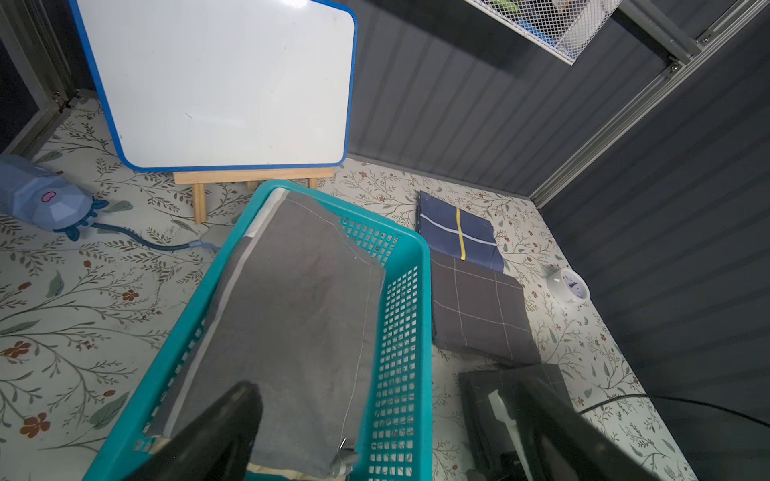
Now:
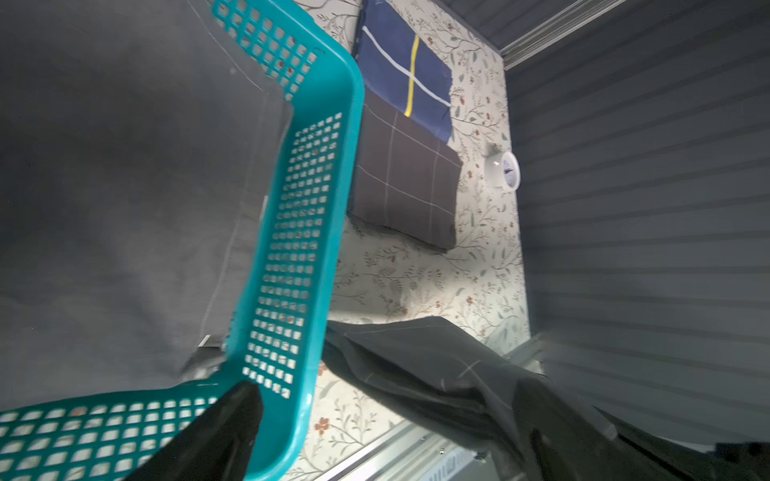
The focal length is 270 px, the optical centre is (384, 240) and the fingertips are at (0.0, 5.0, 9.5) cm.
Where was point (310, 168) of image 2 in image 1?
[401, 305]
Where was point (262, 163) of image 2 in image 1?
[372, 306]
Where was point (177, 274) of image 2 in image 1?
[330, 383]
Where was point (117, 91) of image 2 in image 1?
[311, 278]
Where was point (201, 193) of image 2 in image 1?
[343, 327]
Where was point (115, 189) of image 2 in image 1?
[306, 328]
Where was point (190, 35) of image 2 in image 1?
[338, 245]
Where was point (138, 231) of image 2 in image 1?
[312, 353]
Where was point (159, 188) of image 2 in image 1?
[324, 326]
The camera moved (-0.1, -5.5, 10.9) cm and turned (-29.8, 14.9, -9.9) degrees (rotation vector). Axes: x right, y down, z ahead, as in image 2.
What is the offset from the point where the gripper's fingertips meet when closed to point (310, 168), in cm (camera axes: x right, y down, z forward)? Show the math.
Same point in image 1: (401, 305)
Lens distortion: small, but non-square pixels can throw off triangulation
Depth ≈ 27.7 cm
Right of the camera ≈ -7.6 cm
Down from the camera ≈ -6.9 cm
From the fingertips = (right, down, depth) − fingertips = (-7.6, -6.9, 27.7) − (0.0, 5.0, 9.5) = (-7.6, -11.9, 18.2) cm
If I closed now, would that point be between the fingertips? no
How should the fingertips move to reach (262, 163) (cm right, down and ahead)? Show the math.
Same point in image 1: (372, 306)
Lens distortion: small
Without the rotation = (372, 306) rotated by (29.8, -14.9, 9.9) degrees = (298, 152)
Shift in x = 298 − 262 = 36 px
Pixels from centre = 298 − 384 = -86 px
Depth = (focal length × move right − pixels from centre × move ahead) ÷ shift = (270 × (-0.1) − (-86) × 10.9) ÷ 36 = (-27 − (-937.4)) ÷ 36 = 910.4 ÷ 36 = 25.3 cm
Right of the camera ≈ -11.4 cm
Down from the camera ≈ -6.7 cm
From the fingertips = (right, down, depth) − fingertips = (-11.4, -6.7, 25.3) − (0.0, 5.0, 9.5) = (-11.4, -11.7, 15.8) cm
If I closed now, would that point be between the fingertips? no
